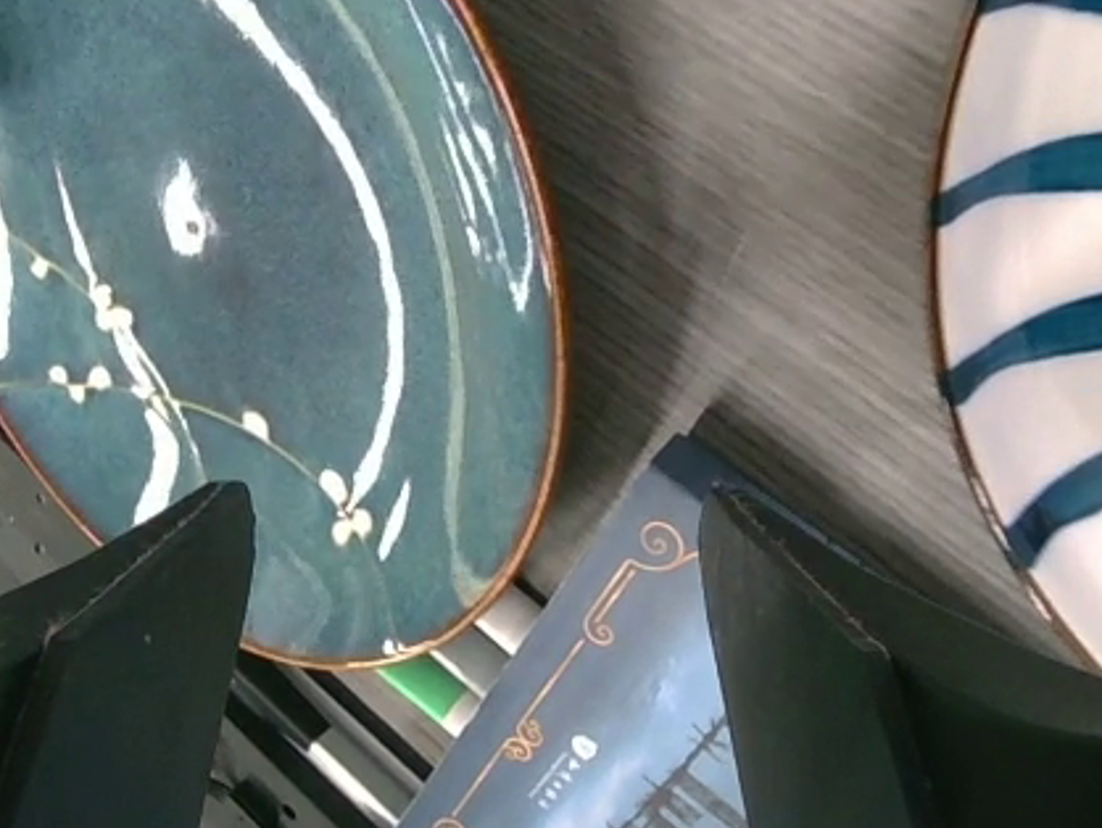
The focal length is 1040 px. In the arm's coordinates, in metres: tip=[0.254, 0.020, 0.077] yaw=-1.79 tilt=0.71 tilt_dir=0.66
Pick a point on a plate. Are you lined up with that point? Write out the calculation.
Plate: pixel (230, 214)
Going straight down, the gripper lands at: (670, 351)
Error right in the image ≈ -0.112 m
Error up in the image ≈ 0.011 m
Image right, in the arm's axes = (cos(yaw), sin(yaw)) = (cos(-1.79), sin(-1.79)) = (-0.217, -0.976)
Image up, in the arm's axes = (-sin(yaw), cos(yaw)) = (0.976, -0.217)
Move = error right × image right + error up × image up = -0.112 × (-0.217, -0.976) + 0.011 × (0.976, -0.217) = (0.035, 0.107) m
New position = tip + move = (0.254, 0.020) + (0.035, 0.107) = (0.289, 0.127) m
Distance to move = √(0.035² + 0.107²) = 0.113 m
Lined up (within 0.02 m)? 0.113 ≥ 0.02, so no
